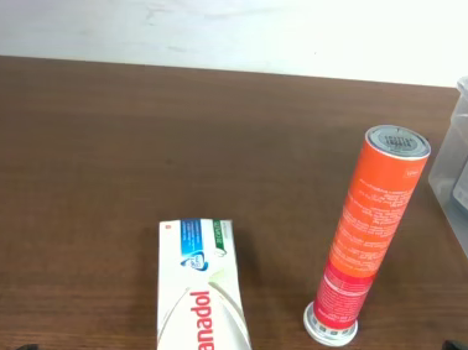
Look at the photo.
Which is at less depth: the orange tube or the white Panadol box?
The orange tube.
Could you tell me whether the orange tube would fit into a gap 0.01 m wide? True or false?
False.
Please give distance of the orange tube at (x=368, y=229) from the white Panadol box at (x=201, y=311).
0.10 m.
